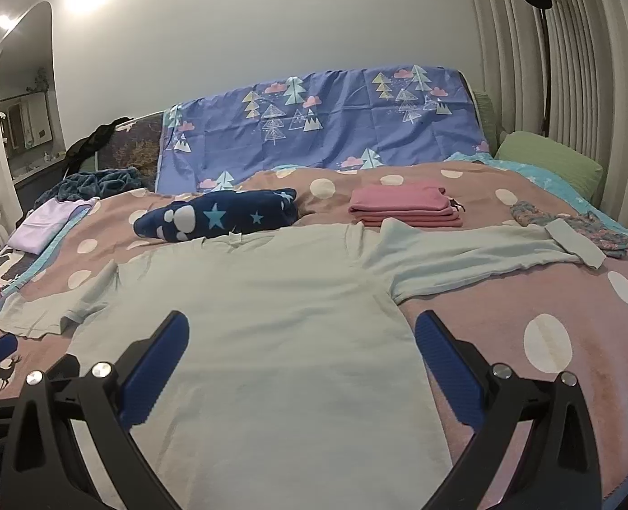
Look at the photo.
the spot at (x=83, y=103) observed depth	111.1 centimeters.
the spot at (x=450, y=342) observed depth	8.7 centimeters.
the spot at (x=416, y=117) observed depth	102.8 centimeters.
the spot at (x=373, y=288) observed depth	32.2 centimeters.
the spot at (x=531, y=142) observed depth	81.9 centimeters.
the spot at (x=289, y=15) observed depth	97.4 centimeters.
